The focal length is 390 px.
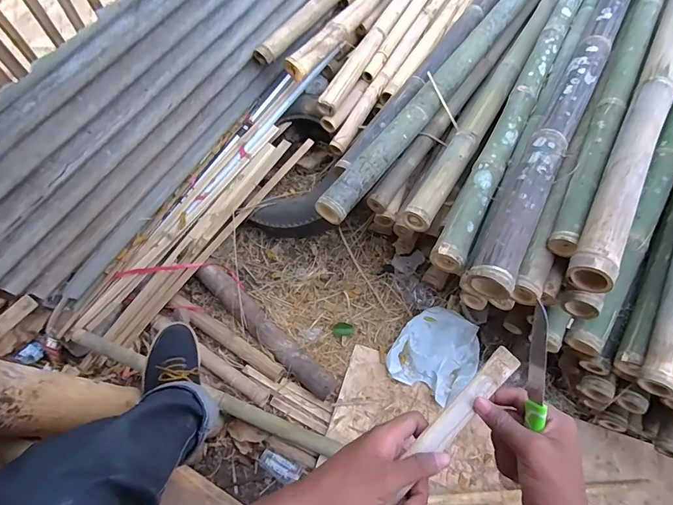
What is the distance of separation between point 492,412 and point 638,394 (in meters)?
0.973

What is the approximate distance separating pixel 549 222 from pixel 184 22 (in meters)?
1.201

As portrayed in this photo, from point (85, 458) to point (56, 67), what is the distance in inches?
40.43

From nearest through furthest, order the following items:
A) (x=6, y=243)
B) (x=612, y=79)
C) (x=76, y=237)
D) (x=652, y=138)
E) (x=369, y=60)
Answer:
(x=652, y=138), (x=612, y=79), (x=6, y=243), (x=76, y=237), (x=369, y=60)

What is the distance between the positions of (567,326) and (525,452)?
34.19 inches

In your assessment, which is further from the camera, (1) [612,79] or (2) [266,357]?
(2) [266,357]

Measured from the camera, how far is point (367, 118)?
142.5 cm

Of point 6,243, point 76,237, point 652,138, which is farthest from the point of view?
point 76,237

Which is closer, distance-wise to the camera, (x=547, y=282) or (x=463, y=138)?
(x=547, y=282)

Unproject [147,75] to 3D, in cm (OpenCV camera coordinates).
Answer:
(-55.9, -52.7, 121.3)

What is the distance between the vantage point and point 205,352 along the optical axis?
4.423 feet

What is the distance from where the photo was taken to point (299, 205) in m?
1.407

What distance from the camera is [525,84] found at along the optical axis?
108.3cm

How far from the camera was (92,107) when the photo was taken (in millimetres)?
1117

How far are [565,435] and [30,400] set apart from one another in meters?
0.595

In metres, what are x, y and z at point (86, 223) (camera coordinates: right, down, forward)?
(-0.754, -0.088, 1.247)

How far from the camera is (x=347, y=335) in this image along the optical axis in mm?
1334

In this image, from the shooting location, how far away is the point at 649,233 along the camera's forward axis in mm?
1080

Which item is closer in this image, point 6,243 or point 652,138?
point 652,138

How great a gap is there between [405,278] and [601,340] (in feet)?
2.129

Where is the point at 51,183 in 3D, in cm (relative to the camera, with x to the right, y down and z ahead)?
(-77.3, -18.9, 112.6)

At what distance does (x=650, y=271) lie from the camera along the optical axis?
1040mm

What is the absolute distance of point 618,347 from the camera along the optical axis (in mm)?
979
